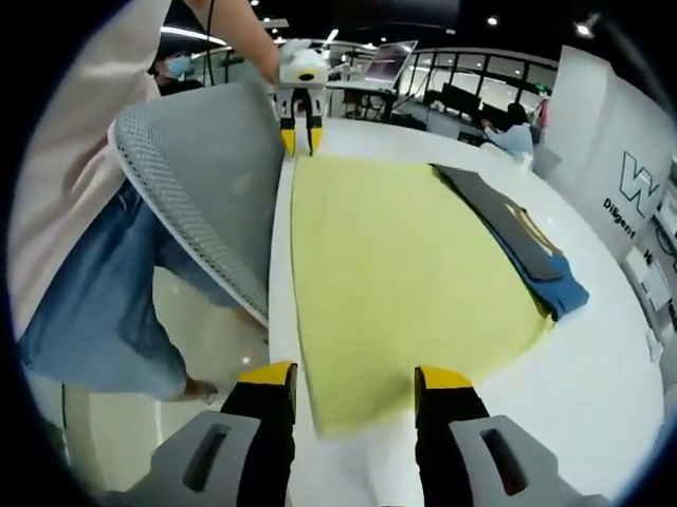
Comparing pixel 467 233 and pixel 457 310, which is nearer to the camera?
pixel 457 310

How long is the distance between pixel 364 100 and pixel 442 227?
487.5 centimetres

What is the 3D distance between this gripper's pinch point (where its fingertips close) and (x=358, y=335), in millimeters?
21

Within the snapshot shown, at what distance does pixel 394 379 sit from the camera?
0.417 ft

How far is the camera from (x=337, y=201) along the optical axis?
25.6 cm

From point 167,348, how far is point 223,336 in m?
0.688

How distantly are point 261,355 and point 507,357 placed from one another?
37.46 inches

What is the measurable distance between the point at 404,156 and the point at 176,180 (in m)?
0.422

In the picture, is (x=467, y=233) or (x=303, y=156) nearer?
(x=467, y=233)

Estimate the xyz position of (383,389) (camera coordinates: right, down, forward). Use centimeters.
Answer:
(2.1, 7.7, 12.2)

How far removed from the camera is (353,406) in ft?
0.371

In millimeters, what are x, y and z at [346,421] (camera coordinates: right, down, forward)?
(-2, 91, 106)

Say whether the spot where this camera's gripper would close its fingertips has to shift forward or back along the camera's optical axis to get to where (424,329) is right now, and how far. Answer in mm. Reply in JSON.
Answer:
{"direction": "forward", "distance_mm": 28}

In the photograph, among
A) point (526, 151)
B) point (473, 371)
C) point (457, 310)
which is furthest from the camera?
point (526, 151)

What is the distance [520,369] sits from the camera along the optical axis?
13.4 centimetres

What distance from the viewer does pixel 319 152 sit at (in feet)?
1.208

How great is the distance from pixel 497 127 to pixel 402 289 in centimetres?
254.4

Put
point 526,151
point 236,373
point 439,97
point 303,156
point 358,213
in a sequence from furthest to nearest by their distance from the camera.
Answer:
point 439,97 > point 526,151 > point 236,373 > point 303,156 > point 358,213

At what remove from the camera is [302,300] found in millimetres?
159

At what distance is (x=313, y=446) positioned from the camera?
0.093 metres

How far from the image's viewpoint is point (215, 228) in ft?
0.429

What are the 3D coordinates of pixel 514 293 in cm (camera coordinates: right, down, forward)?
(17.7, 3.1, 19.2)

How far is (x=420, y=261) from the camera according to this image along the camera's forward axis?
0.204 metres

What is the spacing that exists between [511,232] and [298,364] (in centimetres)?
33.0

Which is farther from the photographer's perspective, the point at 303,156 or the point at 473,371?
the point at 303,156

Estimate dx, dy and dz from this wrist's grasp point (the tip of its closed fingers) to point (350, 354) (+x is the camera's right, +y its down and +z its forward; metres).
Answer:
(-0.011, 0.003, 0.008)

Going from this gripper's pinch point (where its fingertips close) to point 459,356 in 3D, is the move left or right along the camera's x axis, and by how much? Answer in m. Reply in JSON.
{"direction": "right", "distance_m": 0.069}
